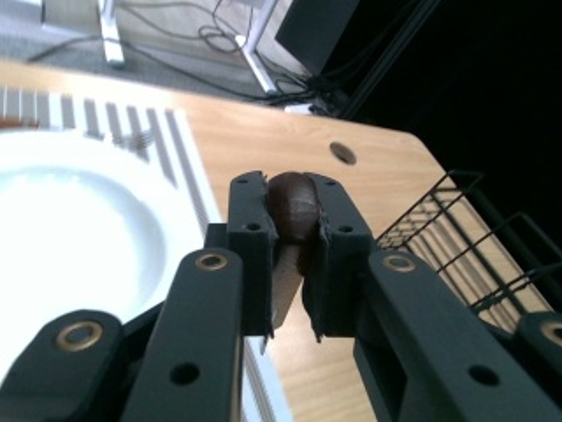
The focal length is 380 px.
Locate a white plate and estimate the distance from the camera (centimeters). (x=18, y=245), 26.6 cm
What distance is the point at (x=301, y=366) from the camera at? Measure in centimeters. About 32.3 cm.
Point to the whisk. I can't spot any whisk.
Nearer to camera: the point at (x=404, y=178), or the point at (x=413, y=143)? The point at (x=404, y=178).
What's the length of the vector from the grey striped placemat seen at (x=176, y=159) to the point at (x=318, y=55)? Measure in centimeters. About 178.3 cm.
